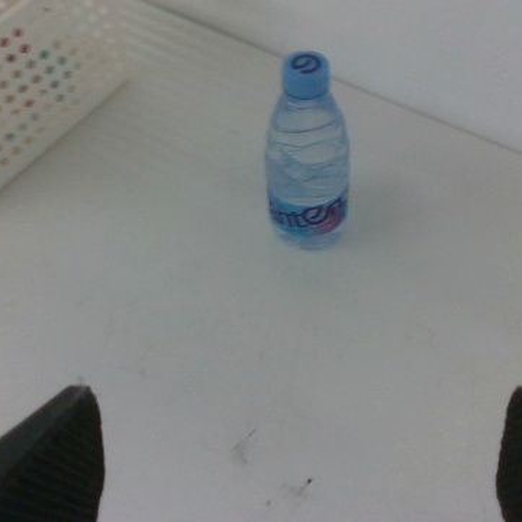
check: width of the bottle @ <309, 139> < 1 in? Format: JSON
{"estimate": false}
